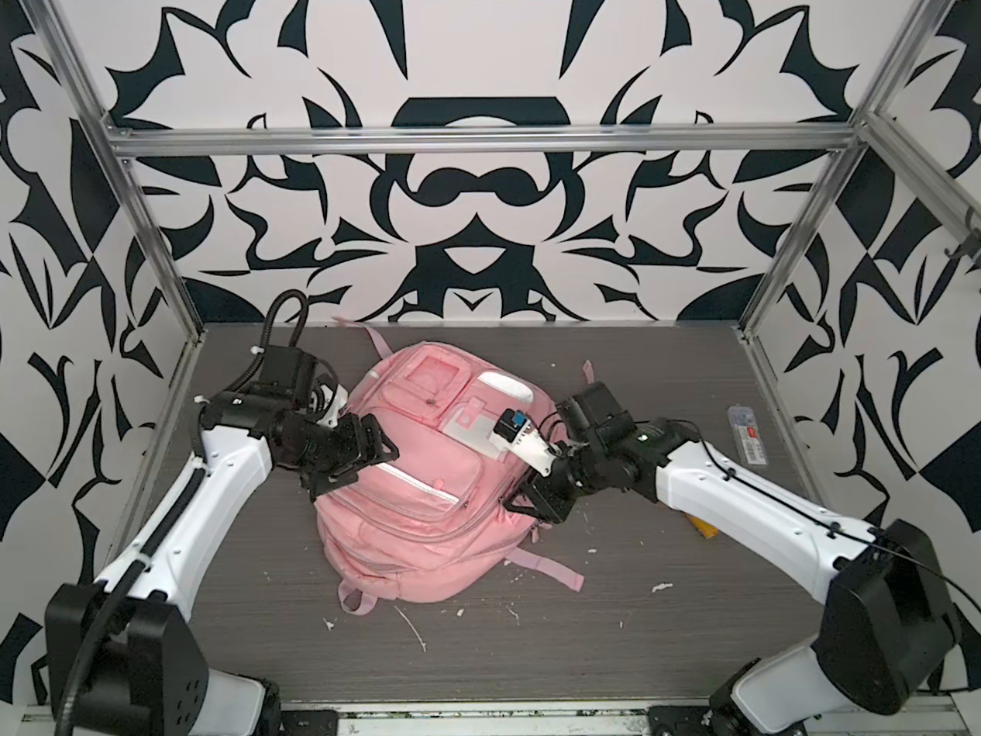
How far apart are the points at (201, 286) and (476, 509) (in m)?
0.753
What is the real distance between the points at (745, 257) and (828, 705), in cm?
86.1
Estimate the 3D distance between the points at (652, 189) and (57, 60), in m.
0.963
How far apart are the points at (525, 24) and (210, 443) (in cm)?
72.1
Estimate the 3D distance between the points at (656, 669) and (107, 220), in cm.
112.3
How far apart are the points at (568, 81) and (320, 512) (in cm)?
75.7
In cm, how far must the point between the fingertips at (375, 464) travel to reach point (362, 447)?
10.1
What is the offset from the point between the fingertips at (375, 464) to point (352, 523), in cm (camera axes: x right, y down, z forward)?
-3.9, 9.2, 4.2
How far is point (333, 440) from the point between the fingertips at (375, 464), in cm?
11.4
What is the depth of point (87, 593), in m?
0.422
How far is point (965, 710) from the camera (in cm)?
77.4
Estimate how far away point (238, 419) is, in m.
0.572
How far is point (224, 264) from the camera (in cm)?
116.4
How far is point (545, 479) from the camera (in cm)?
74.1
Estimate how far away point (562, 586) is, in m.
0.889
